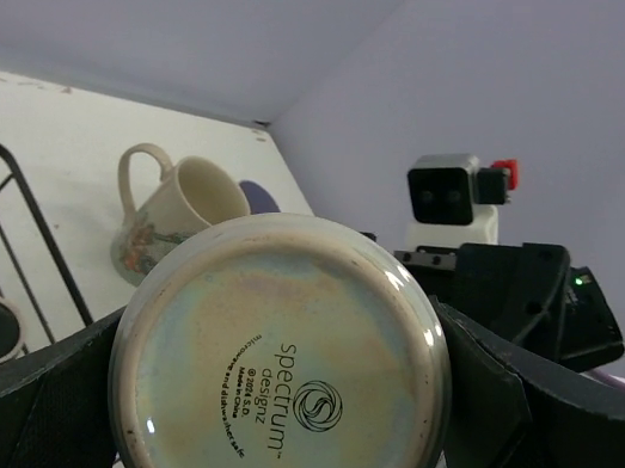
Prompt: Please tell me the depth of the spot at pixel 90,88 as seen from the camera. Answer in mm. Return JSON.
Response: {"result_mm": 650}

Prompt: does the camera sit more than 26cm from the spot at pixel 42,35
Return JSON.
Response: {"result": true}

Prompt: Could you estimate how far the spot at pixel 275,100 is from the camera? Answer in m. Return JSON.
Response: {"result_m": 0.964}

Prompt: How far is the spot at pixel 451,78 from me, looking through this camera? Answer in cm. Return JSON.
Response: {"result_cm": 85.0}

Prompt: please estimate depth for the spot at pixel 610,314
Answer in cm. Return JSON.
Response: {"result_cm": 29.4}

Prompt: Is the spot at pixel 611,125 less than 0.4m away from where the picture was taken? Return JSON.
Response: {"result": false}

